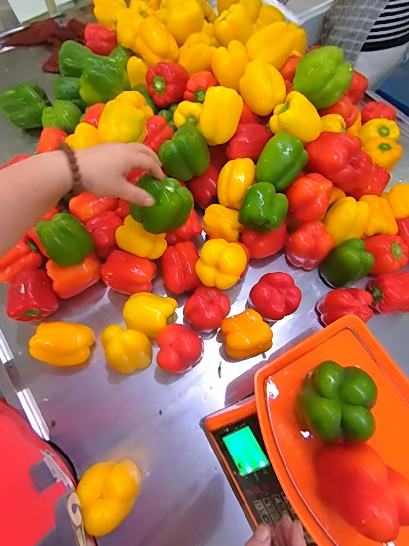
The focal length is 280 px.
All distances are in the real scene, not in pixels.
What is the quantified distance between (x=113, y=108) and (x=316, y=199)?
0.393m

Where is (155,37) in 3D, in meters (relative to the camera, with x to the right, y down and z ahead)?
(-0.110, -0.533, 0.641)

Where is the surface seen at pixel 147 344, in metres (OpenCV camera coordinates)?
(-0.096, 0.121, 0.478)

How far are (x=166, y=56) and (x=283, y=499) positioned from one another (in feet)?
2.859

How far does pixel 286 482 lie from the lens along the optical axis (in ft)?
1.185

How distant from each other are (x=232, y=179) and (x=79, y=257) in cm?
31.7

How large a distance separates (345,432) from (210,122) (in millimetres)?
511

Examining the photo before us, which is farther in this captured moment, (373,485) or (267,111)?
(267,111)

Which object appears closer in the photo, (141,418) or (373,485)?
(373,485)

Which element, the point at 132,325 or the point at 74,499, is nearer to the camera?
the point at 74,499

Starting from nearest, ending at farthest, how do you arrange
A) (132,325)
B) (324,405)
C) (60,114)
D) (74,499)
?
(74,499), (324,405), (132,325), (60,114)

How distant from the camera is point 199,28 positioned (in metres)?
0.683

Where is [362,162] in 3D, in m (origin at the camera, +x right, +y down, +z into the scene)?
(0.299, -0.208, 0.537)

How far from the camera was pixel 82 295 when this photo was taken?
561mm

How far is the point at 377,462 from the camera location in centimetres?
31.2

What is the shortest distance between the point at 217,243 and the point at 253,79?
0.337m

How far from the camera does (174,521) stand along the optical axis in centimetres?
59.3

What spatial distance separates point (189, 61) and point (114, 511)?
0.885 meters

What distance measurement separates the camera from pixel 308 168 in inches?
20.62

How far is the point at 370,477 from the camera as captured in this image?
0.969 ft

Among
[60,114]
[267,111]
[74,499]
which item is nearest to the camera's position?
[74,499]

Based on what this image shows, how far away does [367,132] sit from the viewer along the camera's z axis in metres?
0.694

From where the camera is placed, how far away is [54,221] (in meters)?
0.462
